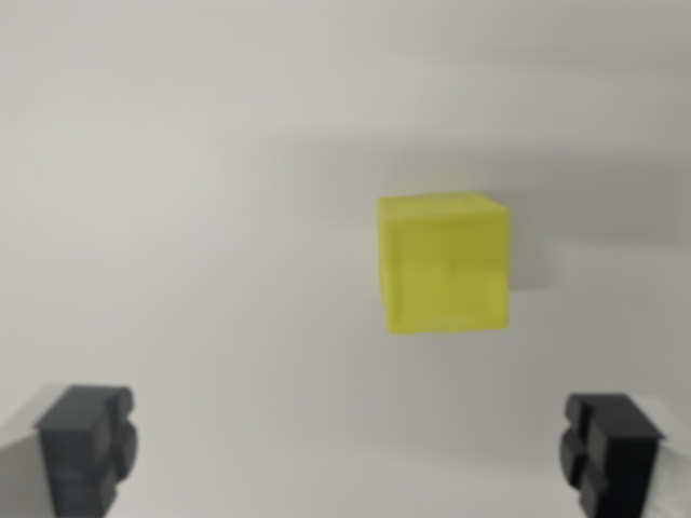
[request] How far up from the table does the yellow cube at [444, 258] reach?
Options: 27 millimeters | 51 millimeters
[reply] 51 millimeters
